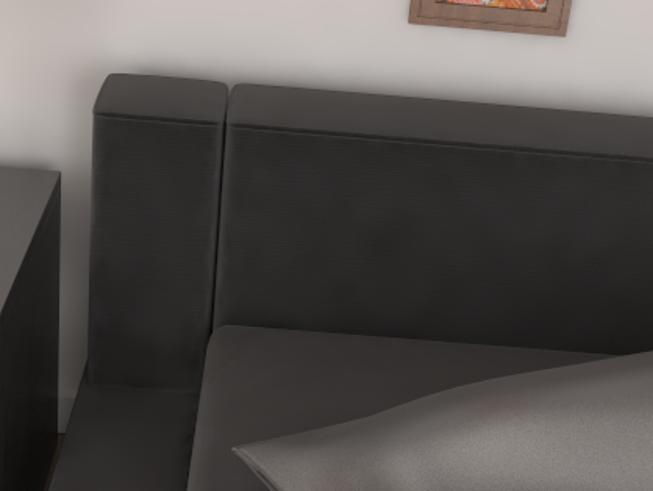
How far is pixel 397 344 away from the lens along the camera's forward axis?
1696mm

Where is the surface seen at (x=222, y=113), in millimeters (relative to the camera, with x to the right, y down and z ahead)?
(-123, -156, 1635)

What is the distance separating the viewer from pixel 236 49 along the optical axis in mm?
1764

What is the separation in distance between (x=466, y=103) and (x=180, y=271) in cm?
41

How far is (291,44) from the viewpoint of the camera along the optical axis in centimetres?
176

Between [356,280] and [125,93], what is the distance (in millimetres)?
361

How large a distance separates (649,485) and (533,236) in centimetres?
49

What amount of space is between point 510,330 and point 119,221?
50 centimetres

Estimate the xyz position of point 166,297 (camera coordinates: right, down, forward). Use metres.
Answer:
(-0.20, 0.06, 1.71)

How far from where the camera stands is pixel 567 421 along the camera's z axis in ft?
4.24

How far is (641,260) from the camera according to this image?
169 centimetres

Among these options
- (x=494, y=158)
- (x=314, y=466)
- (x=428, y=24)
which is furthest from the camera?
(x=428, y=24)

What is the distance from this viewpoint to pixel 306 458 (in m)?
1.34

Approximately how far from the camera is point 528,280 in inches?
67.0

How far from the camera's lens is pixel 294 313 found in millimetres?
1720

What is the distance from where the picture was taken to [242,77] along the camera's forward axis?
5.84 feet

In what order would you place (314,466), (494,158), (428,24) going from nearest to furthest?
(314,466), (494,158), (428,24)

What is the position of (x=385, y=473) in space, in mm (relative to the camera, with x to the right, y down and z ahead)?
(53, 208, 1272)

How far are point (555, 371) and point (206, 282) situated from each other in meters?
0.49

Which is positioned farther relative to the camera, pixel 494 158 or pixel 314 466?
pixel 494 158

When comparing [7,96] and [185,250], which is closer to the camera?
[185,250]

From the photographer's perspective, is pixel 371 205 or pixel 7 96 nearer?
pixel 371 205

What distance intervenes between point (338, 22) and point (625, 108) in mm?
392
